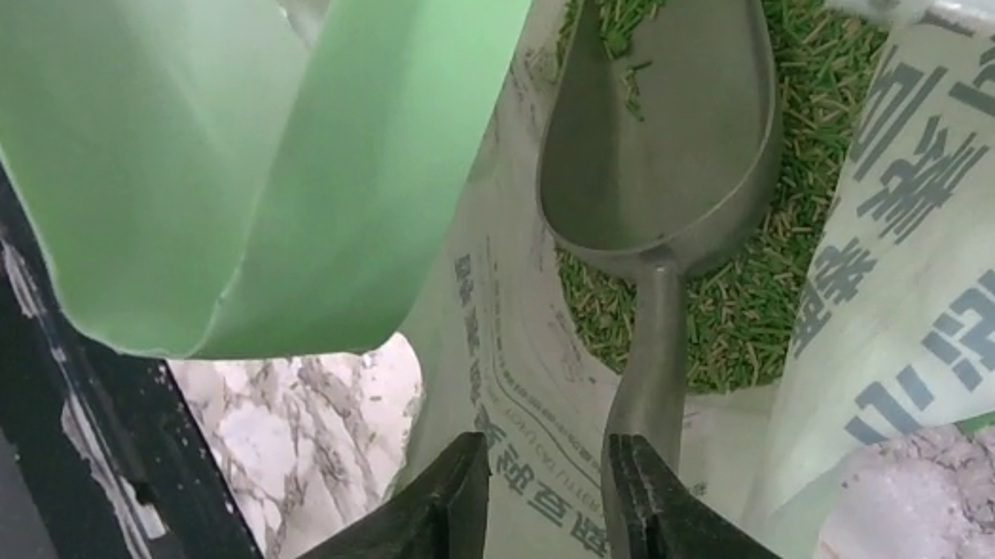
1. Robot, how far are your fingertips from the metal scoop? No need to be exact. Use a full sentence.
Distance from the claw tips to the metal scoop is estimated at 15 cm.
